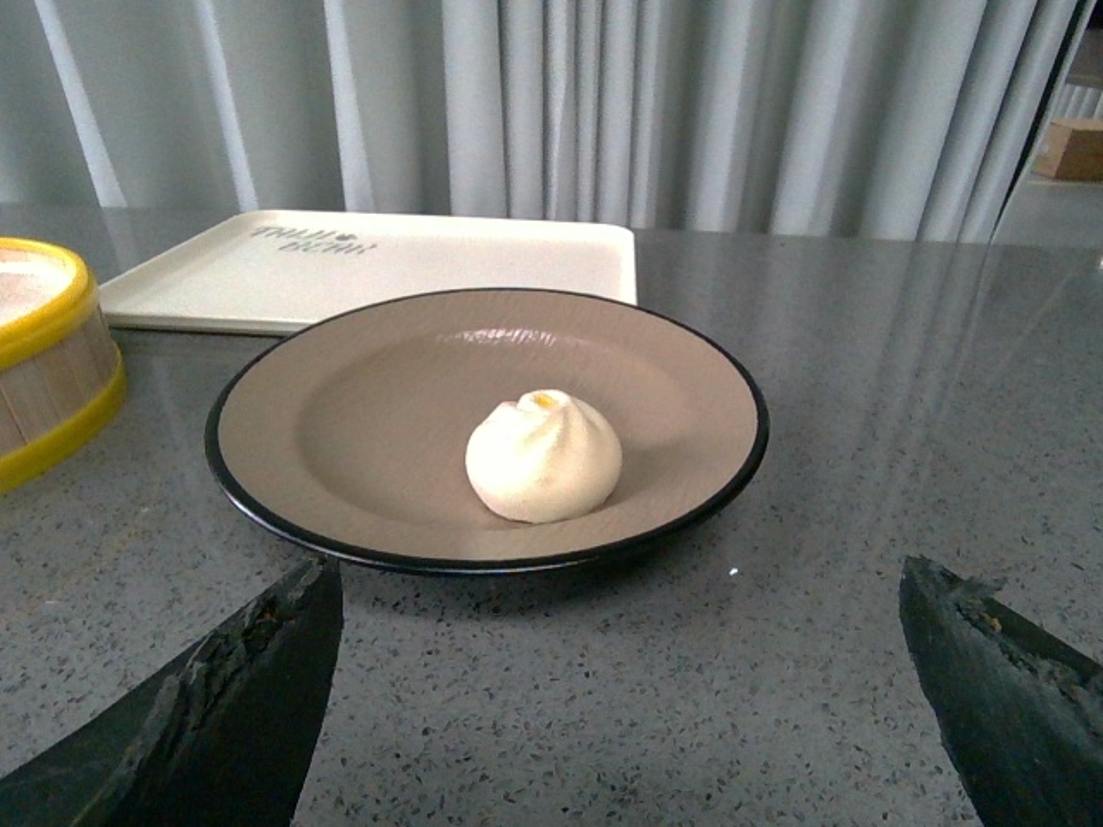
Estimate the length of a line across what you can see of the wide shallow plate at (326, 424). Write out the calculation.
Real size ≈ 21.2 cm
Opposite edges: (205, 432), (767, 432)
Size in pixels = 767 - 205 = 562 px
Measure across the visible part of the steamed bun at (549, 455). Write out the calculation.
Real size ≈ 5.6 cm
Opposite edges: (471, 482), (615, 434)
Size in pixels = √((615 - 471)² + (482 - 434)²) = 152 px
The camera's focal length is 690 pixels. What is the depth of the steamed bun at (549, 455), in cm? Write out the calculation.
Depth = focal length × real size / size in pixels = 690 × 5.6 / 152 = 25.4 cm
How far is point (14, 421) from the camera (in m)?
0.302
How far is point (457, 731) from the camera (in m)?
0.205
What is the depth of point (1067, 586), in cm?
26.6
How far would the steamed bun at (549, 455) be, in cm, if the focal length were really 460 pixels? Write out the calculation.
Depth = focal length × real size / size in pixels = 460 × 5.6 / 152 = 16.9 cm
